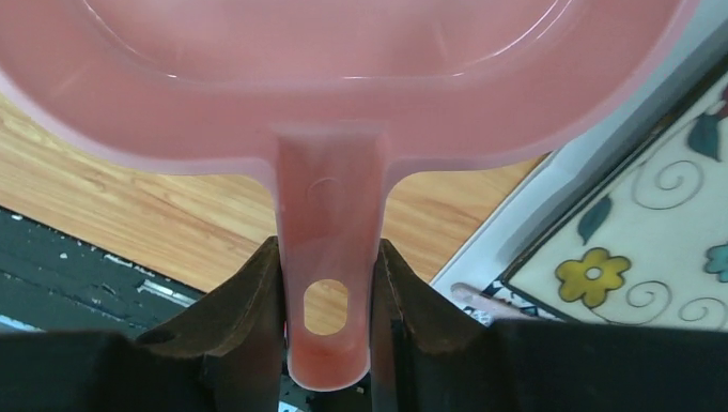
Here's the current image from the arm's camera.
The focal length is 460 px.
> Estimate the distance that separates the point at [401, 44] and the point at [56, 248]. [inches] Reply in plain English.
From the point at [401, 44] to the point at [56, 248] it is 13.5 inches.
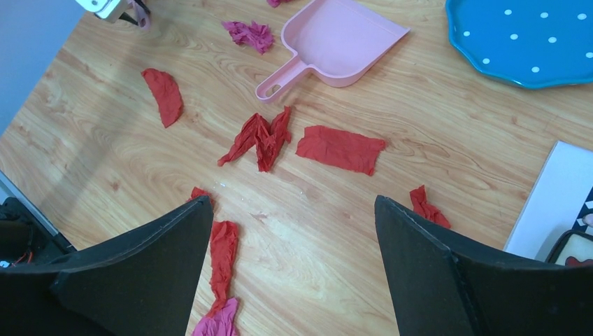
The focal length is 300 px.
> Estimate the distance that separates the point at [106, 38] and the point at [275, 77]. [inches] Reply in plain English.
From the point at [106, 38] to the point at [275, 77] it is 16.5 inches.
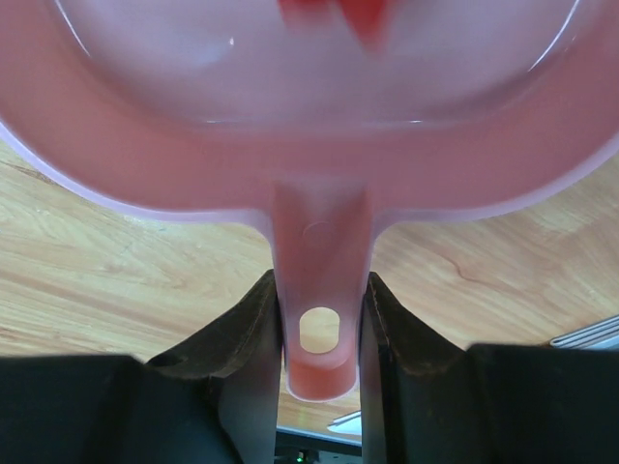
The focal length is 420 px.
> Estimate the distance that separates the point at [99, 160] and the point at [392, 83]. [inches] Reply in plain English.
From the point at [99, 160] to the point at [392, 83] it is 2.9 inches.
